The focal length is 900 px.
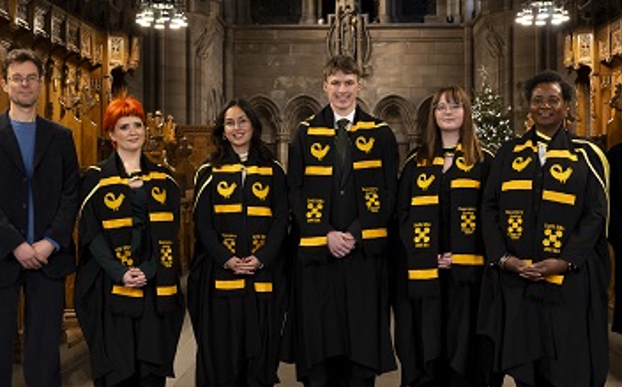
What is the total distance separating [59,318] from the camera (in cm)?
460

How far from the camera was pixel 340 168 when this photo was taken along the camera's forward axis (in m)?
4.80

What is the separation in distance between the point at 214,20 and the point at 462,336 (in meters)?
21.4

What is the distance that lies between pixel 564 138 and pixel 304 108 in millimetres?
22808

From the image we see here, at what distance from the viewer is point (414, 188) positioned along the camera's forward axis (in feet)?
15.4

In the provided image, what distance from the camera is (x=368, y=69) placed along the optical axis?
26.8 m

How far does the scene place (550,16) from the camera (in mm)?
18263

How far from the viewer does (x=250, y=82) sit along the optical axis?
2703cm

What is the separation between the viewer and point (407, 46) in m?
26.9

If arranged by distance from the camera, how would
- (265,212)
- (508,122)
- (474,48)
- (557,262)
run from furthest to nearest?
(474,48) → (508,122) → (265,212) → (557,262)

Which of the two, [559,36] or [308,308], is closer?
[308,308]

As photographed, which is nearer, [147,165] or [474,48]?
[147,165]

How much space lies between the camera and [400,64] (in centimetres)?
2684

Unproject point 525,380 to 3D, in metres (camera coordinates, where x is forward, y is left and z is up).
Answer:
(4.19, -0.99, -0.86)

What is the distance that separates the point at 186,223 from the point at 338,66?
26.4ft

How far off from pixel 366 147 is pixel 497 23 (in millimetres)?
21083

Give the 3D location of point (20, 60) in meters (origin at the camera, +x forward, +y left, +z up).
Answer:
(4.46, 1.43, 0.65)

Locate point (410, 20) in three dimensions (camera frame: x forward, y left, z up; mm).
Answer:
(30596, -3413, 5917)

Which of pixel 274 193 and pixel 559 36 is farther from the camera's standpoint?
pixel 559 36

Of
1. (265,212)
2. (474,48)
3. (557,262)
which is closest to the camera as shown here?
(557,262)

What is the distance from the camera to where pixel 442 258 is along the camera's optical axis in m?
4.65

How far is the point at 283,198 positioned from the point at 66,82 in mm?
13460

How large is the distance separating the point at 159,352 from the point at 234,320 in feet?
1.37
